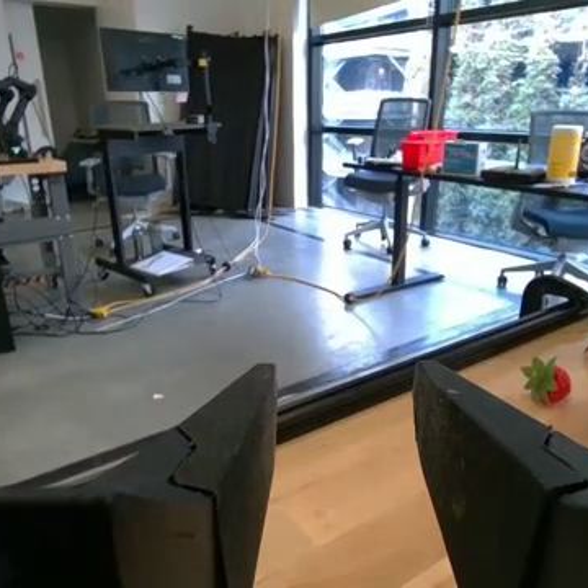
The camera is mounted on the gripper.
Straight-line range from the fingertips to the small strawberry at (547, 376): 16 inches.
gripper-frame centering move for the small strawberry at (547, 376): 8 inches right and 6 inches down.
